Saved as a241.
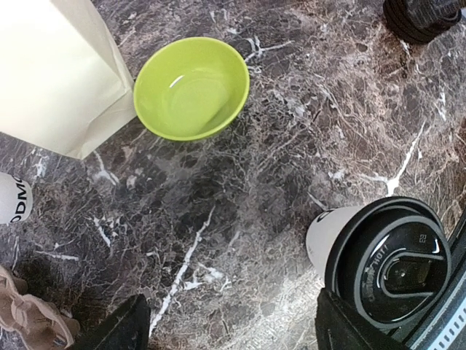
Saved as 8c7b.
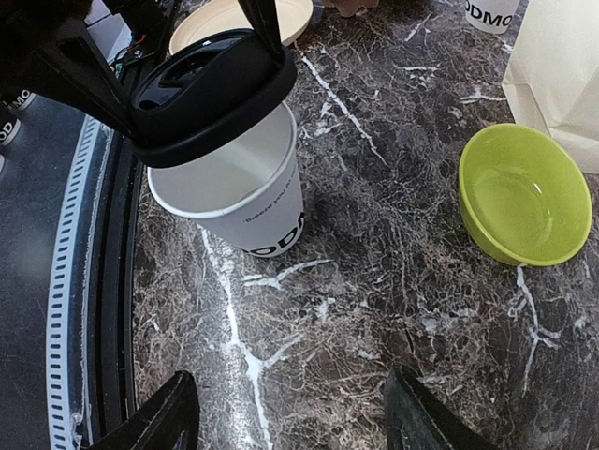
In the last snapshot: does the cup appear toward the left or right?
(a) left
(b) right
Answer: (b) right
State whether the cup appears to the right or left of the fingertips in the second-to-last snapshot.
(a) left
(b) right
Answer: (a) left
